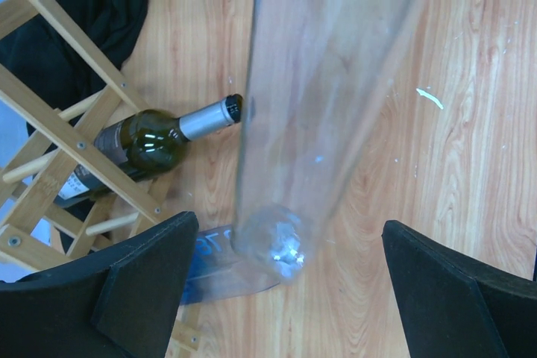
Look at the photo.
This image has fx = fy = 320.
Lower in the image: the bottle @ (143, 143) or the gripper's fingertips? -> The gripper's fingertips
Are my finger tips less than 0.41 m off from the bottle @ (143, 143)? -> Yes
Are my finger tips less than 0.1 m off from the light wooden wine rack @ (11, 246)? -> No
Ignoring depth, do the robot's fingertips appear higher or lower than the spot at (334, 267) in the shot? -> Higher
